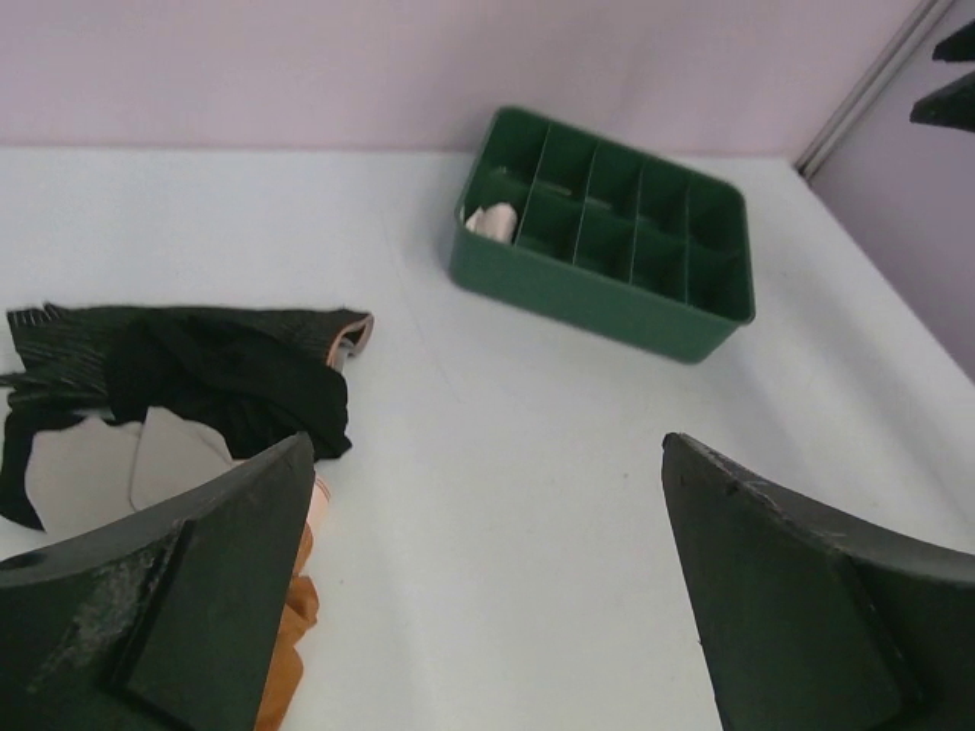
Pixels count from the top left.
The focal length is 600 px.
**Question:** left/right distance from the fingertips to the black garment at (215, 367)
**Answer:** From here, 202 millimeters left.

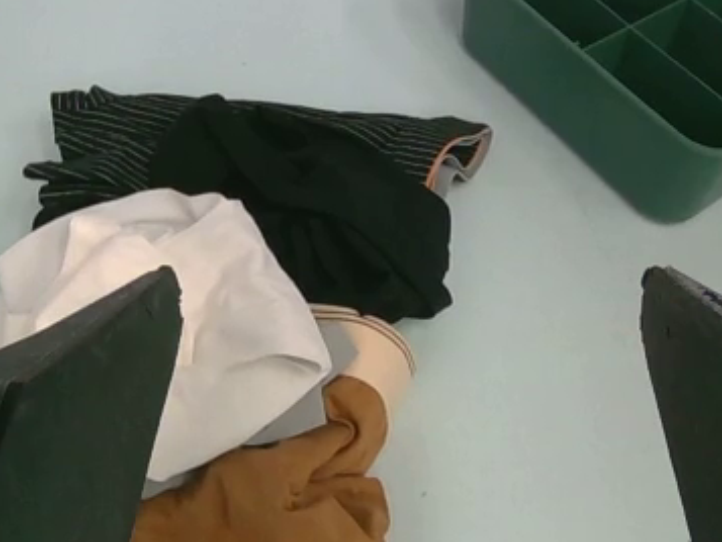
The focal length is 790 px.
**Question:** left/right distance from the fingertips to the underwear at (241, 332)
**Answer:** From here, 76 millimeters left.

